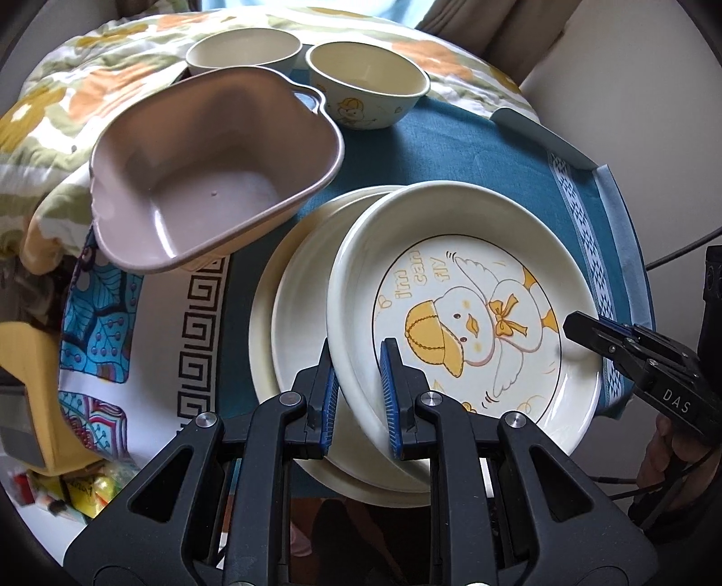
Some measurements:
is point column 290, row 51 more distant from the lens than point column 242, row 274
True or false? True.
For my depth test, please say which of point column 260, row 313 and point column 520, row 335 is the farther object. Point column 520, row 335.
Need the farther of point column 183, row 170 and point column 304, row 302 from the camera. Point column 183, row 170.
depth from camera for point column 261, row 260
(in centimetres) Roughly 17.1 centimeters.
Next, the distance between point column 260, row 313 and point column 183, row 170. (in centimetres) Roughly 14.5 centimeters.
